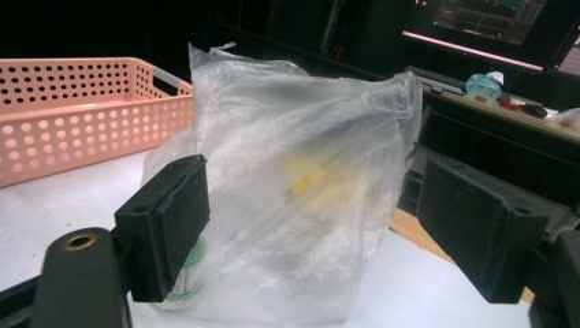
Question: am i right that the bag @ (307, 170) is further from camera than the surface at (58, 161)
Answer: no

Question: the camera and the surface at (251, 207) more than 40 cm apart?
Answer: no

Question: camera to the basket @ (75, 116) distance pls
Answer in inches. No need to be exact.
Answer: 14 in

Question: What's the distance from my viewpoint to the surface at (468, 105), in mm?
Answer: 956 mm

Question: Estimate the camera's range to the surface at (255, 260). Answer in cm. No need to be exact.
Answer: 24 cm

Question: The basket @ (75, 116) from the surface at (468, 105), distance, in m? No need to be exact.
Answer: 1.04 m

